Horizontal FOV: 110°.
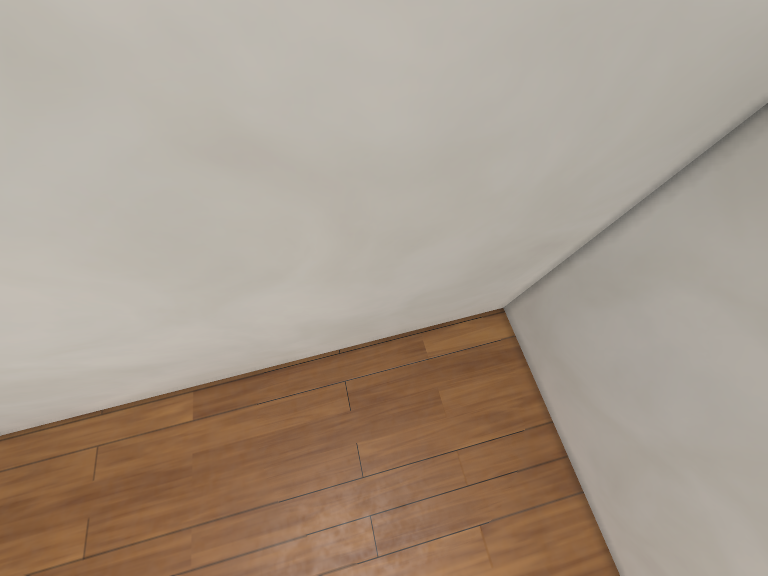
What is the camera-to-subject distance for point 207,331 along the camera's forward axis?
694mm

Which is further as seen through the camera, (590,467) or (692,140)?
(590,467)

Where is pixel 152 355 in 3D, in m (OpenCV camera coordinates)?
(-0.645, 0.188, 0.754)

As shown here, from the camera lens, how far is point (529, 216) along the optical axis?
1.832 feet

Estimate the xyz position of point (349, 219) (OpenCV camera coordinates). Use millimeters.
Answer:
(-54, -107, 422)

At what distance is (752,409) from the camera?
51.7cm

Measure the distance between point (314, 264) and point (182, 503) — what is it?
1.280 m

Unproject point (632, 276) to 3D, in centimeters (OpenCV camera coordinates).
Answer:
(62.8, -2.9, 68.4)

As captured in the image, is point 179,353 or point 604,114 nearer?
point 604,114

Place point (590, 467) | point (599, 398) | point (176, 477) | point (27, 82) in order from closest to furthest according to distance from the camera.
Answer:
point (27, 82)
point (599, 398)
point (590, 467)
point (176, 477)

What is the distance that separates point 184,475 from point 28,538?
1.970ft

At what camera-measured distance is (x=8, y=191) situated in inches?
10.10

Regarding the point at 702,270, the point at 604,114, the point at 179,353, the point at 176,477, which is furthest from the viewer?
the point at 176,477

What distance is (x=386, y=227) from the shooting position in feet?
1.531

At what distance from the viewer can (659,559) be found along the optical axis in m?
0.806

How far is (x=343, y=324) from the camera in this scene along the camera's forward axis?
94.2 centimetres

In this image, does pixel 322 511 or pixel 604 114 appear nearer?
pixel 604 114

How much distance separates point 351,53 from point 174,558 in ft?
5.443

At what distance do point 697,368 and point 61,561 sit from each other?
84.74 inches

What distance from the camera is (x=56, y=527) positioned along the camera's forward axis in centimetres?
107.4

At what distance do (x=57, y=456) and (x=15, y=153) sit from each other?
1.667 metres

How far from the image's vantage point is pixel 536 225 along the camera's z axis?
0.605 m

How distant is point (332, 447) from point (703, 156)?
1.397 m
